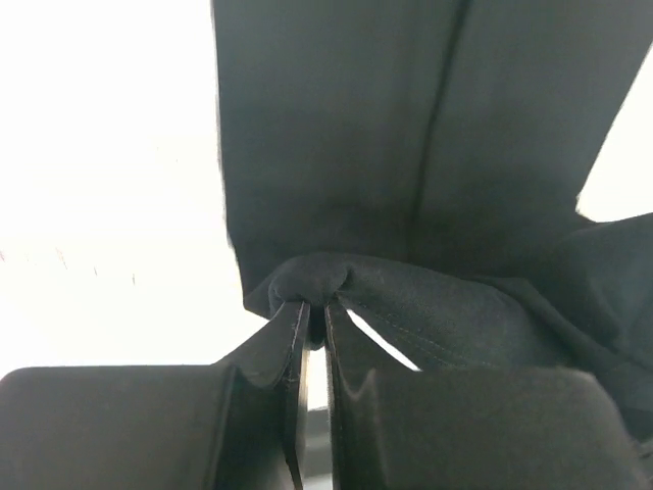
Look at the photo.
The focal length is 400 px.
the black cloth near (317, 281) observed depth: 0.140 m.
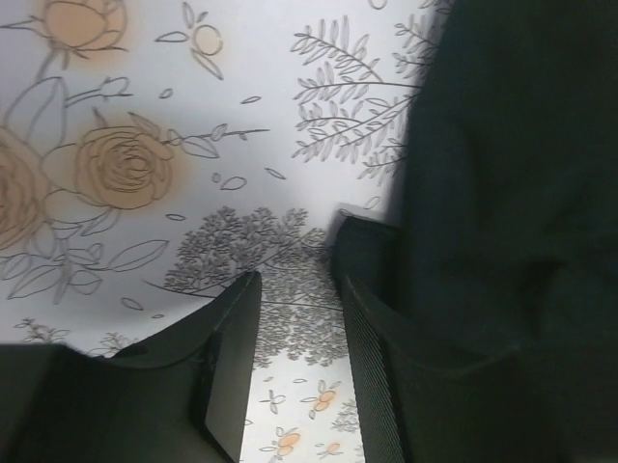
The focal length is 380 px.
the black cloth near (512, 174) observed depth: 0.159 m.
